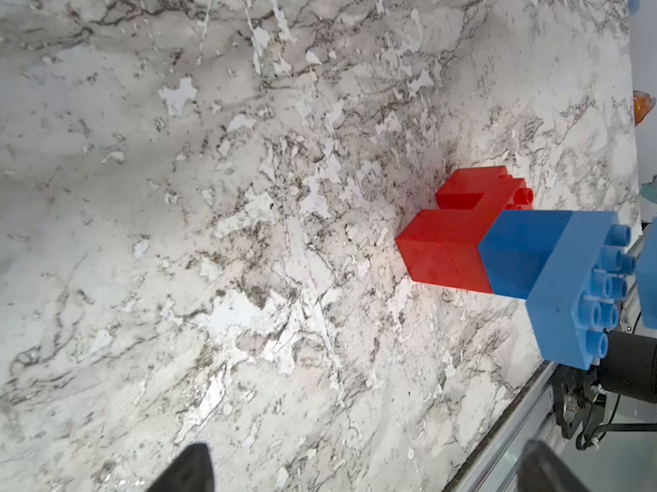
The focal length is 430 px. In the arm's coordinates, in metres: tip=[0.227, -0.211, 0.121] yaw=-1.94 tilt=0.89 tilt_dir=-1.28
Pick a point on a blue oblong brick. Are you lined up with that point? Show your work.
Blue oblong brick: at (570, 290)
Going straight down, the gripper lands at: (167, 354)
Error right in the picture ≈ 0.108 m
Error up in the picture ≈ 0.026 m
Picture right, in the arm's axes = (cos(yaw), sin(yaw)) = (cos(-1.94), sin(-1.94)) = (-0.361, -0.933)
Picture up, in the arm's axes = (-sin(yaw), cos(yaw)) = (0.933, -0.361)
Move = error right × picture right + error up × picture up = 0.108 × (-0.361, -0.933) + 0.026 × (0.933, -0.361) = (-0.015, -0.110) m
Goal = tip + move = (0.227, -0.211) + (-0.015, -0.110) = (0.212, -0.321) m
Distance to move = √((-0.015)² + (-0.110)²) = 0.111 m
Lined up (within 0.02 m)? 0.111 ≥ 0.02, so no
